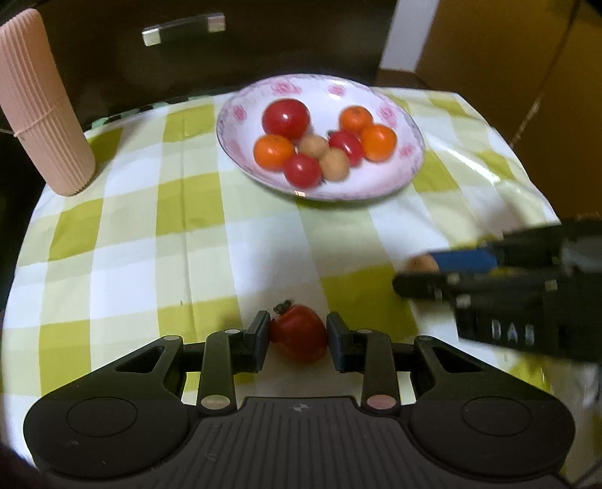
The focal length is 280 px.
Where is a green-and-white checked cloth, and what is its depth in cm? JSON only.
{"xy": [172, 243], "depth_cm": 19.3}
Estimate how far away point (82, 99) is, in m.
0.23
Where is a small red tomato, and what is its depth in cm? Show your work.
Location: (297, 331)
Edges: (286, 356), (310, 308)
Apparent size = √((310 − 286)² + (356 − 308)²) = 54 px
Actual size ≈ 2.9 cm
Depth = focal length × actual size / apparent size = 280 × 2.9 / 54 = 15.0 cm
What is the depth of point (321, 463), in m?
0.04
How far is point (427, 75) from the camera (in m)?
0.73
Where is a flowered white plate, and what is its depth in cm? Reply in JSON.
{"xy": [324, 96], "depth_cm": 27.4}
